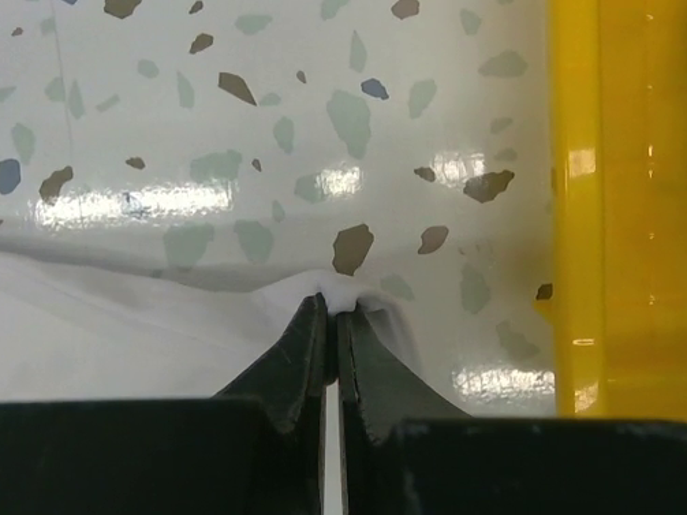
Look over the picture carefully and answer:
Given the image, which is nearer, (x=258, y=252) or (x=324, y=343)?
(x=324, y=343)

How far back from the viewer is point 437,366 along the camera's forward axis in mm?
217

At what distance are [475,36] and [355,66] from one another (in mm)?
46

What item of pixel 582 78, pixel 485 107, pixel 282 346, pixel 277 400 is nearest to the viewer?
pixel 277 400

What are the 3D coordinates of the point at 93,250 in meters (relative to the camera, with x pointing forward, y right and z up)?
(0.223, -0.105, 0.003)

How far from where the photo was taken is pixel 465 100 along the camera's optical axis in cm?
20.2

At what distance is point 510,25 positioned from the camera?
197mm

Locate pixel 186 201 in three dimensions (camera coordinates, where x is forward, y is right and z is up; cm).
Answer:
(21.7, -6.4, 2.3)

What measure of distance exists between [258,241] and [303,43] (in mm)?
79

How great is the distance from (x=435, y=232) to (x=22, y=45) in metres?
0.18

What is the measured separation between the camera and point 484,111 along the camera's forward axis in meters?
0.20

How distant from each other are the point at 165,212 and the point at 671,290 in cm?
19.9

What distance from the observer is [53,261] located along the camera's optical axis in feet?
0.74

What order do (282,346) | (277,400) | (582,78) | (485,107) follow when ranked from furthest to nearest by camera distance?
(485,107)
(582,78)
(282,346)
(277,400)

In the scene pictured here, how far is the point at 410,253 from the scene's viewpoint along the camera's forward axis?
212 mm

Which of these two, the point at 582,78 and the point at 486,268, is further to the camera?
the point at 486,268

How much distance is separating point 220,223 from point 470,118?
0.348 feet

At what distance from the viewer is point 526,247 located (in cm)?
20.8

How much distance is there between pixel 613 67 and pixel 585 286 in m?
0.10

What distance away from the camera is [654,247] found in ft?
0.66

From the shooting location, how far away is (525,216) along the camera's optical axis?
0.21 meters

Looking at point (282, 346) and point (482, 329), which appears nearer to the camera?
point (282, 346)

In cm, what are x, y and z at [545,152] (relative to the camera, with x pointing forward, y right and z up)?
(20.2, 7.6, 4.0)
